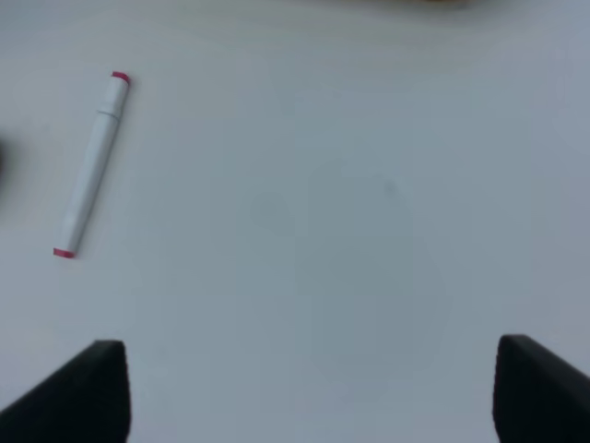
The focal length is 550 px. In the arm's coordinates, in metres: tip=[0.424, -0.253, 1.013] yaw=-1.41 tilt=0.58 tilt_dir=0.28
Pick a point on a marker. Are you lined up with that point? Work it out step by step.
Marker: pixel (90, 166)
Going straight down, the gripper lands at: (330, 337)
Error right in the picture ~ -0.183 m
Error up in the picture ~ 0.131 m
Picture right, in the arm's axes = (cos(yaw), sin(yaw)) = (cos(-1.41), sin(-1.41)) = (0.160, -0.987)
Picture up, in the arm's axes = (-sin(yaw), cos(yaw)) = (0.987, 0.160)
Move = error right * picture right + error up * picture up = -0.183 * (0.160, -0.987) + 0.131 * (0.987, 0.160) = (0.100, 0.202) m
New position = tip + move = (0.424, -0.253) + (0.100, 0.202) = (0.524, -0.051) m
Length of the move = sqrt(0.100**2 + 0.202**2) = 0.225 m
Lined up (within 0.02 m)? 0.225 >= 0.02, so no
